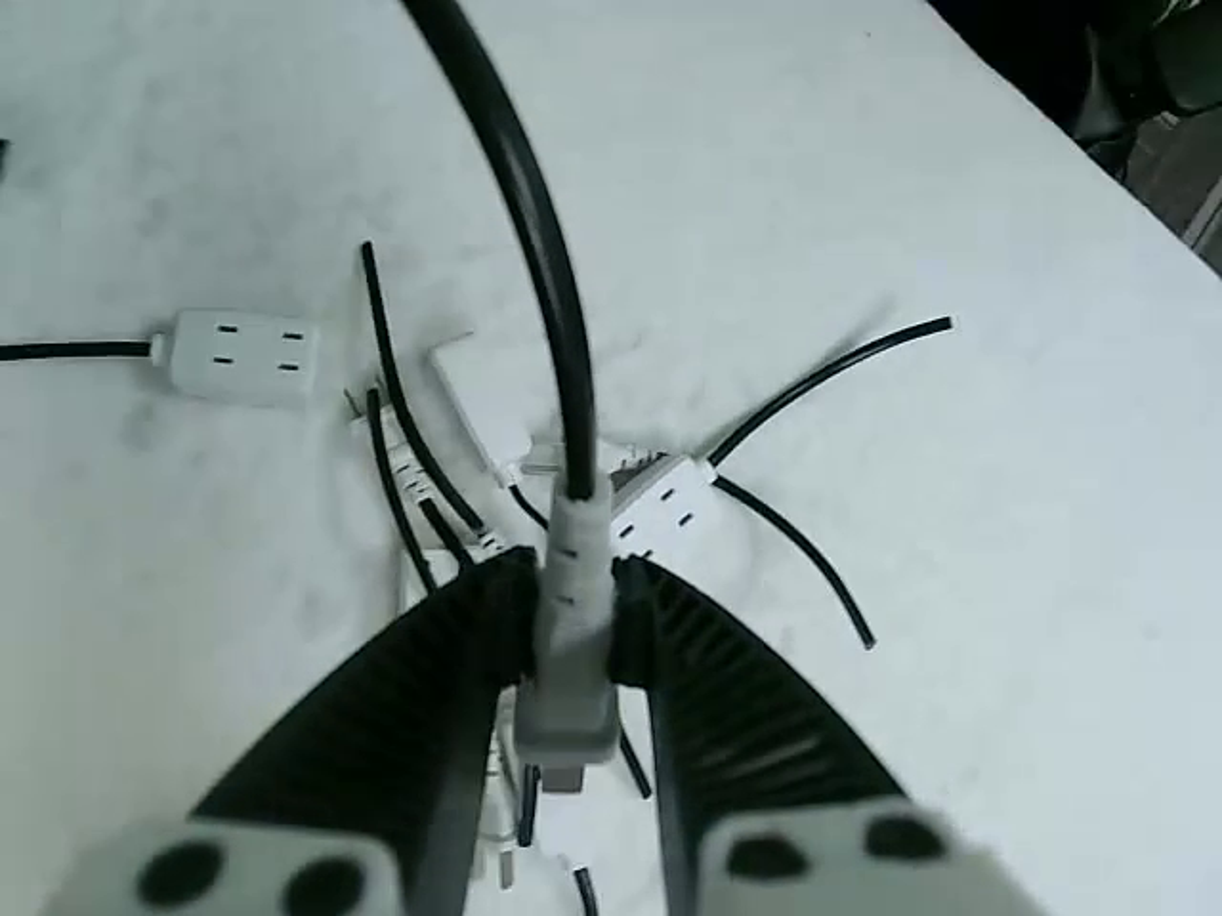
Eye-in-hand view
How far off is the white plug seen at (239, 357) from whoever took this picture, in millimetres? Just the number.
312
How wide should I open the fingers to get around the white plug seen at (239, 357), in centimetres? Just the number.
3.4
